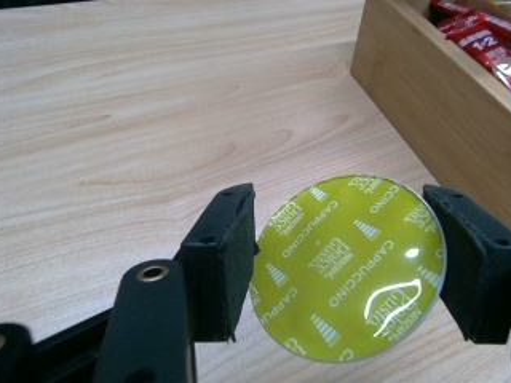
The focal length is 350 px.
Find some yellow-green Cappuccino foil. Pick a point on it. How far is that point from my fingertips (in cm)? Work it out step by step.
Where the fingertips would meet: at (333, 214), depth ≈ 11.4 cm
Yellow-green Cappuccino foil: at (352, 259), depth ≈ 8.1 cm
Forward = object depth − fingertip depth = 8.1 − 11.4 = -3.3 cm
Right of the fingertips ≈ 0.2 cm
Down from the fingertips ≈ 0.8 cm
Distance = √(forward² + right² + down²) = √((-3.3)² + 0.2² + 0.8²) = 3.4 cm
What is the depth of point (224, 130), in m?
0.25
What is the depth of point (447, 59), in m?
0.20
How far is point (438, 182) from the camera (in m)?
0.24
